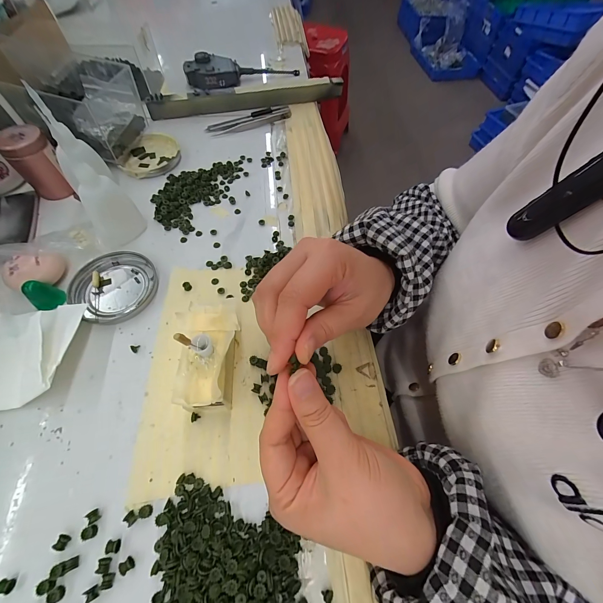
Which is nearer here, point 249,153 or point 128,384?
point 128,384

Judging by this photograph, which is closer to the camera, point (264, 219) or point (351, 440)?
point (351, 440)

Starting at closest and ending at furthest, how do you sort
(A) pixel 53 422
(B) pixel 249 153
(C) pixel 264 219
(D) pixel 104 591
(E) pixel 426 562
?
(E) pixel 426 562 → (D) pixel 104 591 → (A) pixel 53 422 → (C) pixel 264 219 → (B) pixel 249 153

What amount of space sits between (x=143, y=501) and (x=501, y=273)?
300mm

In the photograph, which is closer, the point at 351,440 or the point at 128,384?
the point at 351,440

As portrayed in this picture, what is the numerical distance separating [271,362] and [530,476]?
0.516ft

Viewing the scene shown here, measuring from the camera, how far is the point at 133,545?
186 mm

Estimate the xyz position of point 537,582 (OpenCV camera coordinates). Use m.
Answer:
(0.128, 0.153, 0.154)

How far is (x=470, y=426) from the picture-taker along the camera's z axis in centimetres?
20.1

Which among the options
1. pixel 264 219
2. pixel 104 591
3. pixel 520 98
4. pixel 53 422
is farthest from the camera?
pixel 520 98

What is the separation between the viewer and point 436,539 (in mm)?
144

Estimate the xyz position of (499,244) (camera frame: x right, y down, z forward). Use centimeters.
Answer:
(14.6, -4.2, 20.8)

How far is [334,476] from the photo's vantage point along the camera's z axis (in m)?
0.143

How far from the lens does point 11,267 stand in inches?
10.35

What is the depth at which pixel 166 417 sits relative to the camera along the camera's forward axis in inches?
8.85

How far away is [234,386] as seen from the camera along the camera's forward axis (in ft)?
0.785

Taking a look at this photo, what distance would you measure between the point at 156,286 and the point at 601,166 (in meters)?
0.338

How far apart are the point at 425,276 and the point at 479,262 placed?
0.041m

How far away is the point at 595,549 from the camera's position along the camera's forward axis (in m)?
0.138

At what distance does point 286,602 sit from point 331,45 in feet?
6.044

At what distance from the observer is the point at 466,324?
22.1 centimetres

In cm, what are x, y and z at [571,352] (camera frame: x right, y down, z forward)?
(15.0, 2.8, 15.7)

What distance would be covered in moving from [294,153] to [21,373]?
37.3 cm
